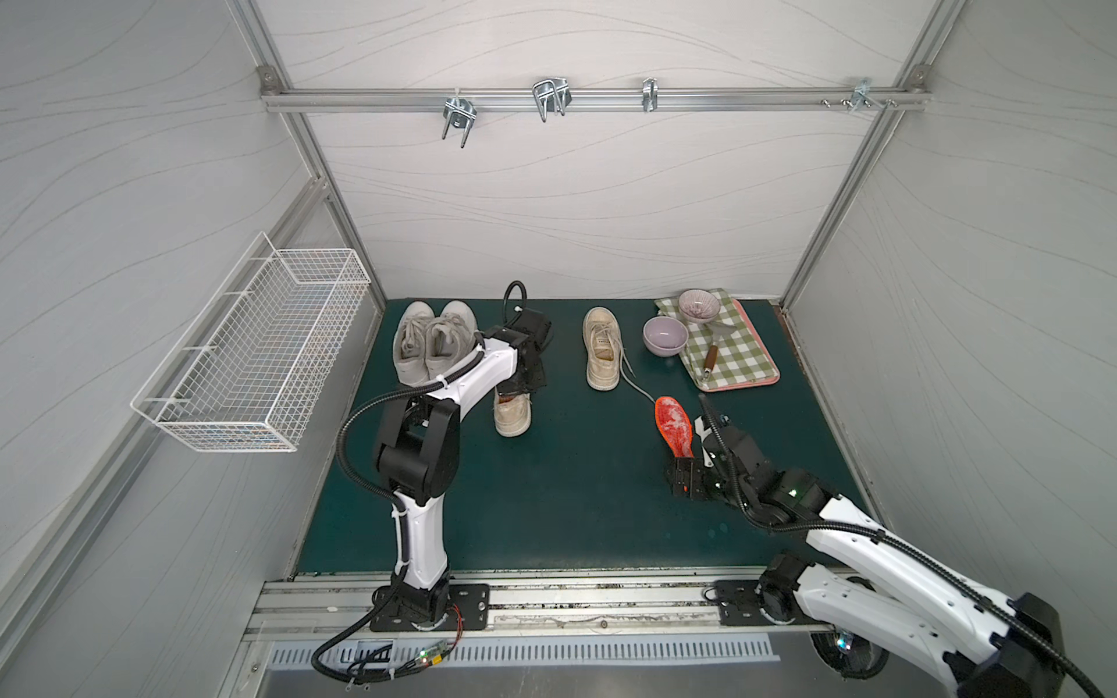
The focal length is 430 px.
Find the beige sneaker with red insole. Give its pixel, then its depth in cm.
(601, 326), 107.9 cm
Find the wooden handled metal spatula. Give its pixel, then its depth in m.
(719, 331), 1.136 m
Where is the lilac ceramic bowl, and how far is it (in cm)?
(664, 335), 112.5 cm
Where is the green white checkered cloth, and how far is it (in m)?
(731, 361), 1.096 m
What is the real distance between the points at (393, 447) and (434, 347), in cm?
54.4
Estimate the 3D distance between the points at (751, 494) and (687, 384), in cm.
49.8
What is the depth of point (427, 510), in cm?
54.8
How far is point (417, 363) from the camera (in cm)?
98.9
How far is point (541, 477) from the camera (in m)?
0.910
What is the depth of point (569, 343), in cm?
113.8
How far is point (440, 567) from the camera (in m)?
0.653
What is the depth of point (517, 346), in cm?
68.6
